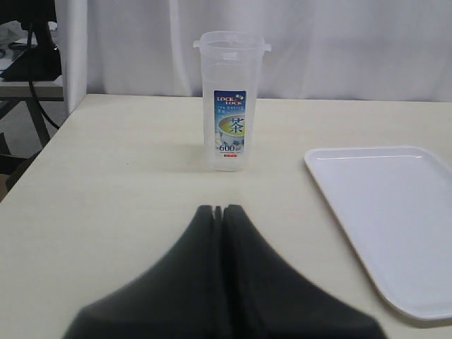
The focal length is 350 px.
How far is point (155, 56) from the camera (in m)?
0.632
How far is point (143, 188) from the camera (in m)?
0.434
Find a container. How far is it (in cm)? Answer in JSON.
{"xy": [231, 54], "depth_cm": 38.0}
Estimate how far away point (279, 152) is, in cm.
51.5
